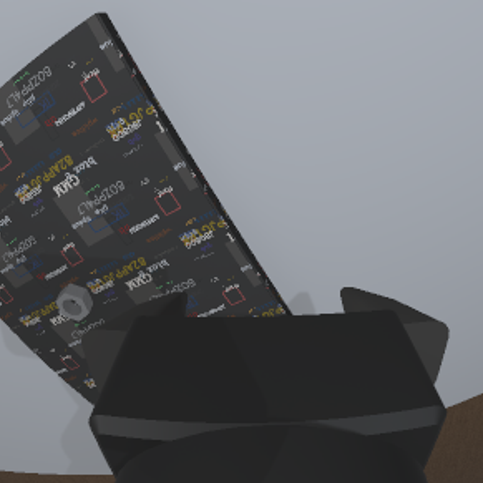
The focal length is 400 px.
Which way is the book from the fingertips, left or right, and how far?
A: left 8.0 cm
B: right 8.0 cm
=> A
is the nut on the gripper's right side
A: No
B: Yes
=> A
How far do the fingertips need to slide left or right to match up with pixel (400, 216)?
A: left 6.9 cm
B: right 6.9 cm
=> B
